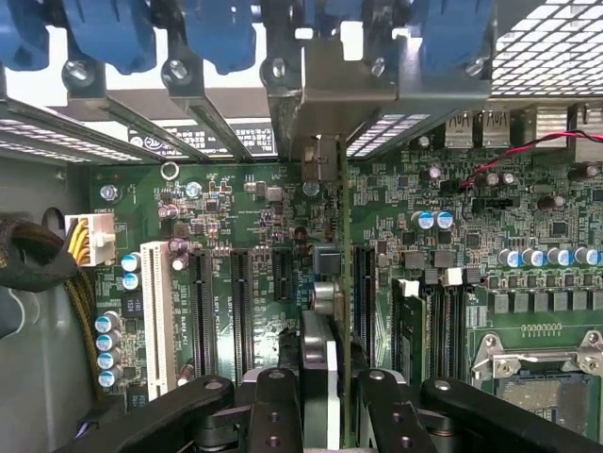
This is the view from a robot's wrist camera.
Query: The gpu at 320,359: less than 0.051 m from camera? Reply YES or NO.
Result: NO
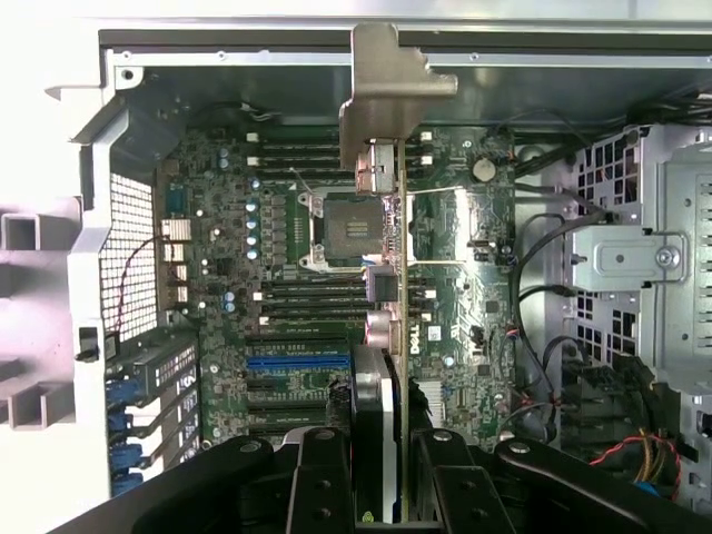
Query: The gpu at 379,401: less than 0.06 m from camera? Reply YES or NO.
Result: NO
